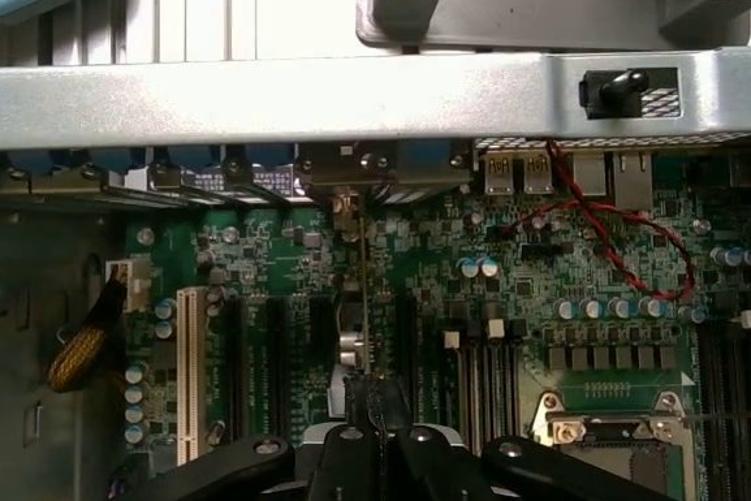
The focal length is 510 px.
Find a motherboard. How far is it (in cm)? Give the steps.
Position in the image: (512, 331)
Edge pixels: (127, 325), (741, 330)
Apparent span = √((741 - 127)² + (330 - 325)²) = 614 px
True span ≈ 28.4 cm
Distance = focal length × true span / apparent span = 510 × 28.4 / 614 = 23.6 cm
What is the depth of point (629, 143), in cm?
21.1
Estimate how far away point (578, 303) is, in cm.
24.4
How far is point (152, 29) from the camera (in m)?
0.275
